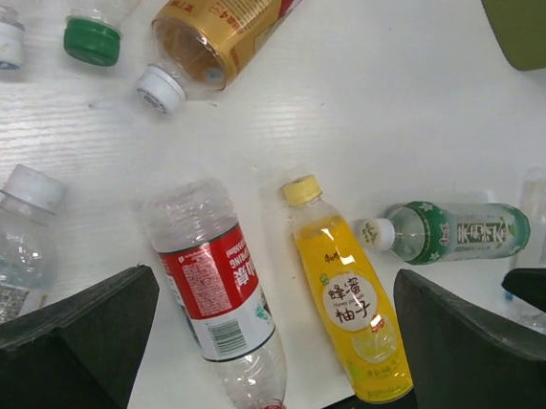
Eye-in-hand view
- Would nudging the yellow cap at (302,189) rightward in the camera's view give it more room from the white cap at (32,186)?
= yes
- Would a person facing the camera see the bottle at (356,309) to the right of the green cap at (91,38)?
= no
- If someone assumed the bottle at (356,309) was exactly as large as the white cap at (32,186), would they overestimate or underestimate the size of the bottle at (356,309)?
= underestimate
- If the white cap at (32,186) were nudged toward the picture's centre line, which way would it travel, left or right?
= right
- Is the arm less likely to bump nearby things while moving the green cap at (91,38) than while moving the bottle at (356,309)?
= yes
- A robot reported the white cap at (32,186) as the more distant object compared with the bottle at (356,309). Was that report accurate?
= no
